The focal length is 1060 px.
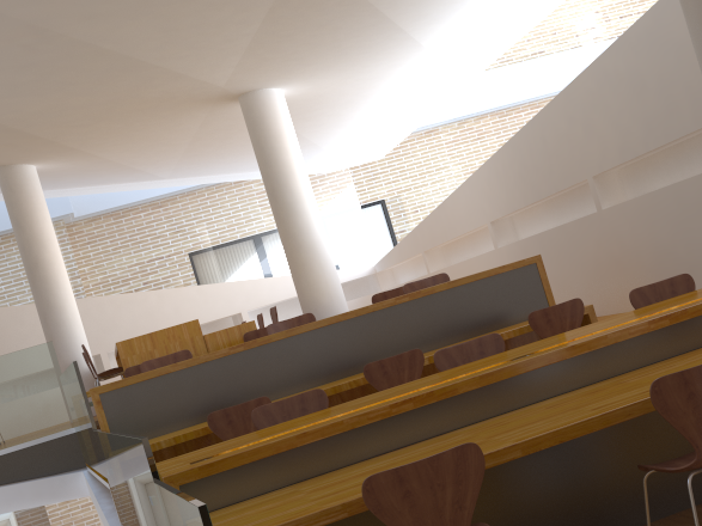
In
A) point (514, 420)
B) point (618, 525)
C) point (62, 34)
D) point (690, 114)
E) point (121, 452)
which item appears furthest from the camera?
point (62, 34)

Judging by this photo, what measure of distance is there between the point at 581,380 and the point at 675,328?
0.48 meters

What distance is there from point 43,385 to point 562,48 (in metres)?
5.08

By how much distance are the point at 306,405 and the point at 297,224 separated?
4832 millimetres

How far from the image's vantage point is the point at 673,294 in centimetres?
567

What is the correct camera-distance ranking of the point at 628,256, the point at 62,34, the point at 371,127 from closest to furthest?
the point at 62,34
the point at 628,256
the point at 371,127

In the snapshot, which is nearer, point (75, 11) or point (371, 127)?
point (75, 11)

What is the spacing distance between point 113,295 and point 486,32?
255 inches

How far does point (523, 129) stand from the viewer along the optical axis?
8888 millimetres

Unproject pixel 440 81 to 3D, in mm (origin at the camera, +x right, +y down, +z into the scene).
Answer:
(893, -1802, 10664)

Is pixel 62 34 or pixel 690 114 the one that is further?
pixel 62 34

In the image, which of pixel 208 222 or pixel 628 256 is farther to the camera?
pixel 208 222

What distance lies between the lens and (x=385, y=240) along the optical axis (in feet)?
45.9

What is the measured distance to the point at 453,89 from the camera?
10.4 meters

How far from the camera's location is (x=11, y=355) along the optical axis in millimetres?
8975

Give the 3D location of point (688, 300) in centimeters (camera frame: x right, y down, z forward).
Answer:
(153, 17, 482)

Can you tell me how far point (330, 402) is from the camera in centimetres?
692

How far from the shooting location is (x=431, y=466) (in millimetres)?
3106

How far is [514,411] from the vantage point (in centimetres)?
420

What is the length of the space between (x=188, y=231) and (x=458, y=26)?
613 cm

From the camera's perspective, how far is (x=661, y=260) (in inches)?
289

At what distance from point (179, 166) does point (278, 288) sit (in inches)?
83.1

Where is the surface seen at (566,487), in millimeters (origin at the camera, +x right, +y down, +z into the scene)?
(861, 897, 4215)
